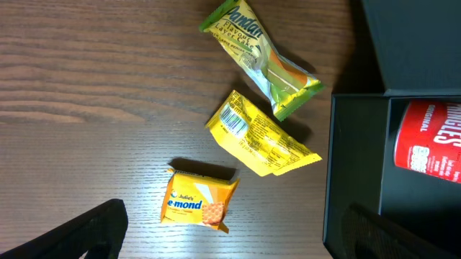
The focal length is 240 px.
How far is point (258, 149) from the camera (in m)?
0.223
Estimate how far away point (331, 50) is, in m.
0.244
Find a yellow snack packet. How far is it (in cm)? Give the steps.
Location: (247, 134)
Endpoints: (218, 110), (293, 169)
Size in the image = √((293 - 218)² + (169 - 110)²) = 95 px
True size ≈ 9.5 cm
Depth = focal length × true size / size in the image = 240 × 9.5 / 95 = 24.0 cm
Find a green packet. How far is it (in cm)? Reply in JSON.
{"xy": [289, 85], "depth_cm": 21.3}
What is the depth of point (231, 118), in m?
0.215
